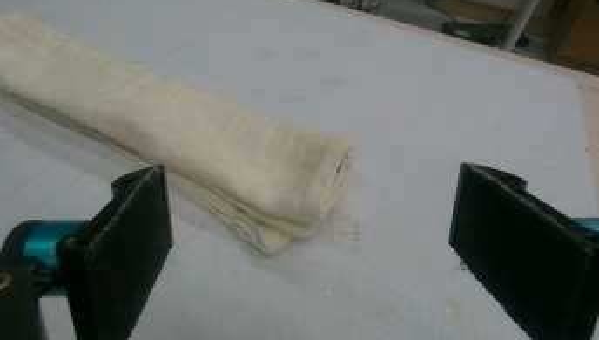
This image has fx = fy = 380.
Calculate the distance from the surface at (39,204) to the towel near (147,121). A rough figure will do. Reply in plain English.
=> Roughly 7 cm in a straight line.
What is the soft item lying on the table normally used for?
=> Wiping or drying things
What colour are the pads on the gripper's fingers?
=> Black
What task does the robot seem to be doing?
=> Folding or picking up a cloth
